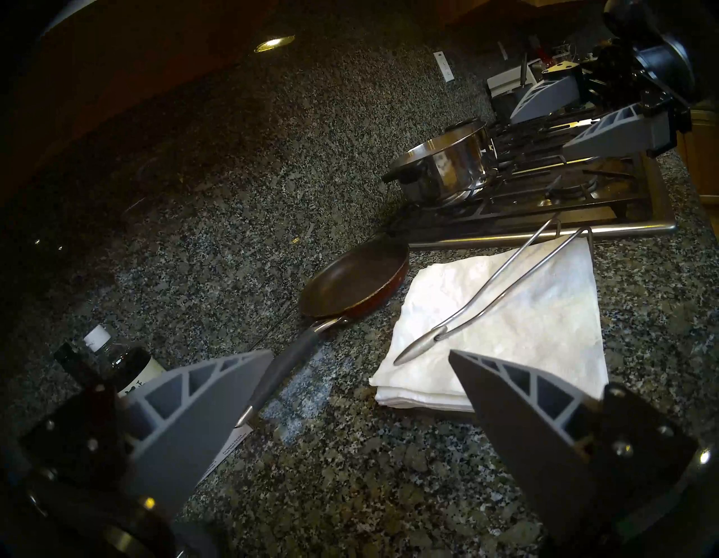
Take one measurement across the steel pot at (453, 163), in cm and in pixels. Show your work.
Actual size ≈ 18.1 cm
Edge pixels: (403, 191), (493, 144)
Size in pixels = √((493 − 403)² + (191 − 144)²) = 102 px
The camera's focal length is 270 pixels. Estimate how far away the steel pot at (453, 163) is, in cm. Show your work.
Distance = focal length × actual size / size in pixels = 270 × 18.1 / 102 = 47.9 cm
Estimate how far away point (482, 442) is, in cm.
18.9
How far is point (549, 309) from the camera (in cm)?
19.4
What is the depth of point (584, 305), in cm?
17.7
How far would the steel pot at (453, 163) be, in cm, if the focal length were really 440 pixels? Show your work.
Distance = focal length × actual size / size in pixels = 440 × 18.1 / 102 = 78.1 cm
